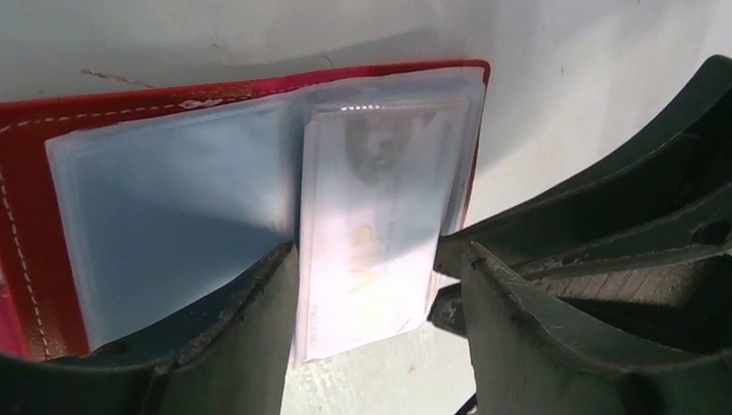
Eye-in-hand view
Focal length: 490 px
The estimated depth of the card holder at pixel column 5, row 172 from the camera is 102 millimeters.
In the real scene, point column 321, row 328 and the card holder at pixel column 5, row 172 are separated by 100 millimeters, point to point.
The distance of point column 78, row 181 from point column 403, row 319 is about 121 millimeters.
